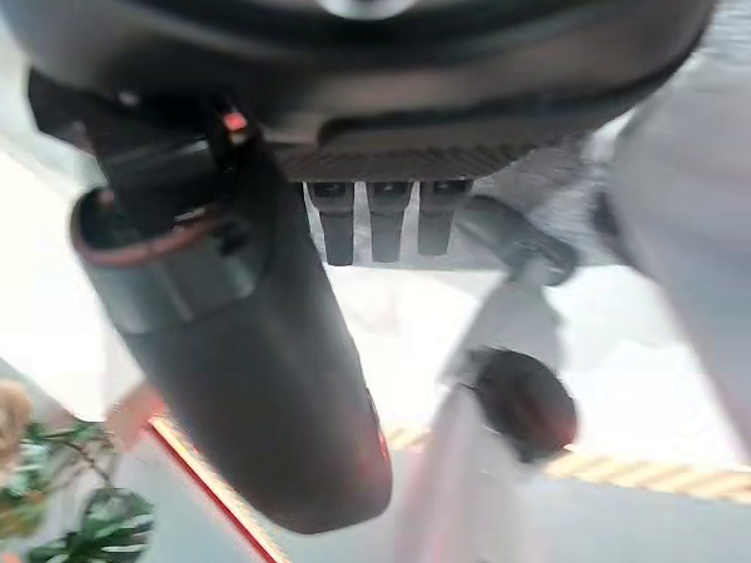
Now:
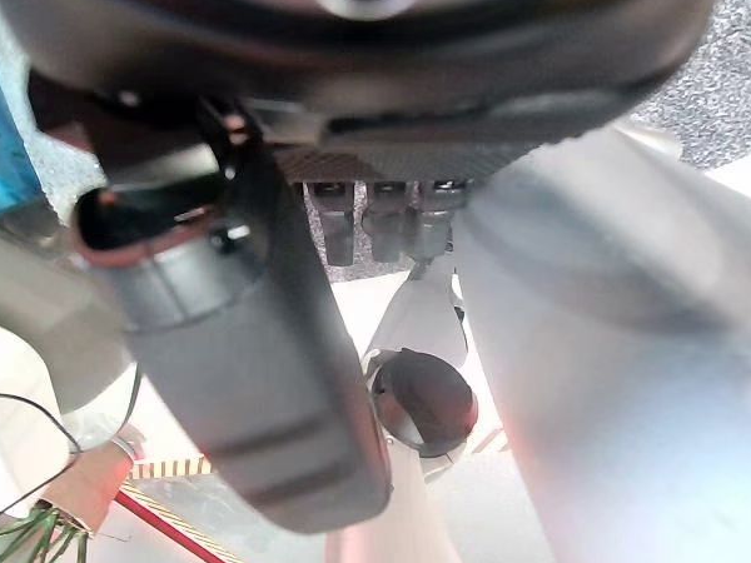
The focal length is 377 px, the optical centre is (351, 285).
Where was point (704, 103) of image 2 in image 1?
out of view
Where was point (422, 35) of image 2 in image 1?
on the gripper
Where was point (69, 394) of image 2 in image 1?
hidden
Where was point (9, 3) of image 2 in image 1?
on the gripper
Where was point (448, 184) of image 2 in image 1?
on the gripper
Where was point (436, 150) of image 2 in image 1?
on the gripper
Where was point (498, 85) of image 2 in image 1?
on the gripper
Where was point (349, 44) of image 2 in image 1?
on the gripper
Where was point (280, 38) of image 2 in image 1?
on the gripper
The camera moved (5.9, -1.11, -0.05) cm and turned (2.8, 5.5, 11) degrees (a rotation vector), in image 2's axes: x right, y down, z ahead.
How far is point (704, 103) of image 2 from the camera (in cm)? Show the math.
Same point in image 1: out of view, so can't triangulate
Estimated depth ≈ 49.1 cm
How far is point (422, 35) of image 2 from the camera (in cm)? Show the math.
Same point in image 1: it moves with the camera, so can't triangulate
Estimated depth ≈ 4.7 cm
